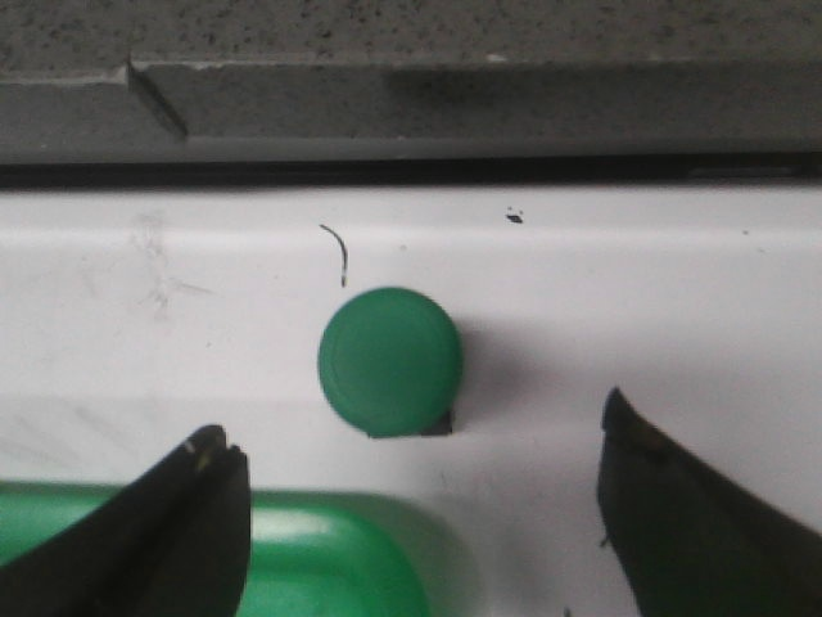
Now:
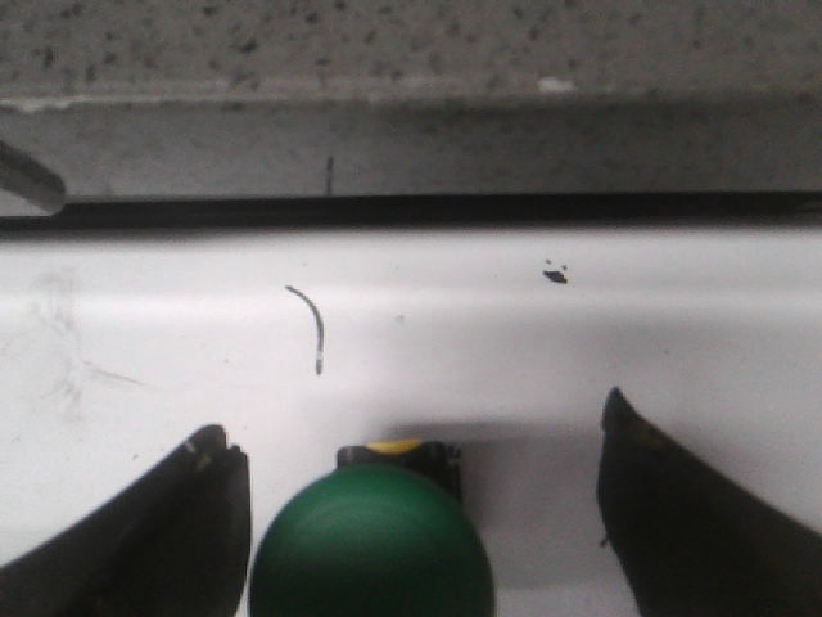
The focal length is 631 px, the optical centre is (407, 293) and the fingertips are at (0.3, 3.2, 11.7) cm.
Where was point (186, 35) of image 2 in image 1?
[292, 27]
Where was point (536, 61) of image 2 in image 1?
[486, 45]
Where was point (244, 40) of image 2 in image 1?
[324, 31]
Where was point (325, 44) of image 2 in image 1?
[370, 34]
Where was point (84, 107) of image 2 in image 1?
[230, 67]
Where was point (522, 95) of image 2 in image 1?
[478, 63]
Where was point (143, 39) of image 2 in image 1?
[266, 29]
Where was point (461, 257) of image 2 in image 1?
[447, 205]
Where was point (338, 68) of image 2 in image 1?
[377, 47]
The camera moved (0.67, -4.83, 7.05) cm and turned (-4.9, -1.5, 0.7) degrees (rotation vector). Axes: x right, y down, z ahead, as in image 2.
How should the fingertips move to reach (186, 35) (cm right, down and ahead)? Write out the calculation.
Same point in image 1: (292, 27)
Lens distortion: small
Corrected for the turn = (292, 27) rotated by (4.9, 1.5, -0.7) degrees = (301, -36)
Parallax in x = 301 - 186 = 115 px
Pixels from centre = 301 - 407 = -106 px
Depth = (focal length · move right - pixels from centre · move ahead) / parallax = (631 · 0.67 - (-106) · 7.05) / 115 = (422.77 - (-747.3)) / 115 = 1170.07 / 115 = 10.2 cm
Right of the camera = (x - centre x) · depth / focal length = (186 - 407) · 10.2 / 631 = -3.6 cm
Down from the camera = (y - centre y) · depth / focal length = (35 - 293) · 10.2 / 631 = -4.2 cm
From the fingertips = (right, down, depth) - fingertips = (-3.6, -4.2, 10.2) - (0.3, 3.2, 11.7) = (-3.9, -7.4, -1.5) cm
Would the fingertips close on that exact spot? no
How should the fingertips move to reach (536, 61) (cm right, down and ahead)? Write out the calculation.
Same point in image 1: (486, 45)
Lens distortion: small
Corrected for the turn = (486, 45) rotated by (4.9, 1.5, -0.7) degrees = (503, -22)
Parallax in y = -22 - 61 = -83 px
Pixels from centre = -22 - 293 = -315 px
Depth = (focal length · move down - pixels from centre · move ahead) / parallax = (631 · (-4.83) - (-315) · 7.05) / (-83) = (-3047.73 - (-2220.75)) / (-83) = -826.98 / (-83) = 10.0 cm
Right of the camera = (x - centre x) · depth / focal length = (536 - 407) · 10.0 / 631 = 2.0 cm
Down from the camera = (y - centre y) · depth / focal length = (61 - 293) · 10.0 / 631 = -3.7 cm
From the fingertips = (right, down, depth) - fingertips = (2.0, -3.7, 10.0) - (0.3, 3.2, 11.7) = (1.7, -6.9, -1.7) cm
Would the fingertips close on that exact spot? no
